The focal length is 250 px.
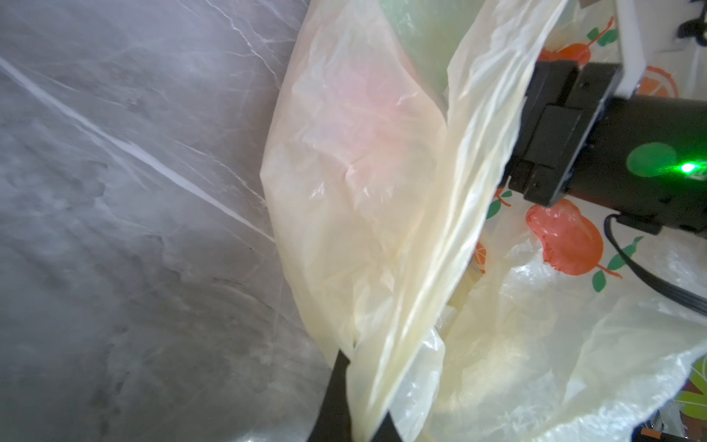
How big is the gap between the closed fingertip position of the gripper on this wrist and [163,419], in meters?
0.09

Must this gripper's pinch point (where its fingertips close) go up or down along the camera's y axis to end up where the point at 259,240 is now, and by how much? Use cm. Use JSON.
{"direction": "up", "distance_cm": 3.8}

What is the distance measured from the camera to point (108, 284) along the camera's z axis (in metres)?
0.11

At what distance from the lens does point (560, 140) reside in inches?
4.66

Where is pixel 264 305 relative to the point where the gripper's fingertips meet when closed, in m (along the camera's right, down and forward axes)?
(-0.050, -0.004, 0.046)

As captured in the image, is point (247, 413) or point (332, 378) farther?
point (247, 413)

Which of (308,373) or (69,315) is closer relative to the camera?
(69,315)

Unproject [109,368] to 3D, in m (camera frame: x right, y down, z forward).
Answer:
(-0.102, 0.060, 0.104)

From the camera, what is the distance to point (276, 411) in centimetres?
13.2

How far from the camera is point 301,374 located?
0.14 m

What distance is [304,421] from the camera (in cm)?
13.7

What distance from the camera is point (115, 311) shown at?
10.9 centimetres

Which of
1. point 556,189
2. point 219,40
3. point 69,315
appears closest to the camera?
point 69,315

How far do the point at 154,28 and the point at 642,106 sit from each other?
264 mm

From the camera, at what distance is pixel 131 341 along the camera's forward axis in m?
0.11

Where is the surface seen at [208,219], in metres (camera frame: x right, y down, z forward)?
(-0.079, 0.001, 0.137)

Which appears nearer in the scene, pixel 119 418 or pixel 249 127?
pixel 119 418

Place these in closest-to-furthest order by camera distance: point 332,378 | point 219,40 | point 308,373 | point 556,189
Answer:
1. point 332,378
2. point 556,189
3. point 308,373
4. point 219,40

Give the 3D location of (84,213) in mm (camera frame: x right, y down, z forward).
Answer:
(-121, -2, 112)

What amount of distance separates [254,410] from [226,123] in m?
0.15

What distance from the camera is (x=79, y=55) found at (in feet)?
0.41

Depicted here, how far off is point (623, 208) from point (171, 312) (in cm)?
23.3

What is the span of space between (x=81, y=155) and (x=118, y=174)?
1.5 centimetres

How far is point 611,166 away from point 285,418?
0.21m

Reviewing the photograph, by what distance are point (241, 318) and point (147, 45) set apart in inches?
6.15

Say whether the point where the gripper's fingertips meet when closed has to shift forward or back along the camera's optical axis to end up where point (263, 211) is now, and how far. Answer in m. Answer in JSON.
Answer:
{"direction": "forward", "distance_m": 0.059}

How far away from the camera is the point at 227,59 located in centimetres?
16.7
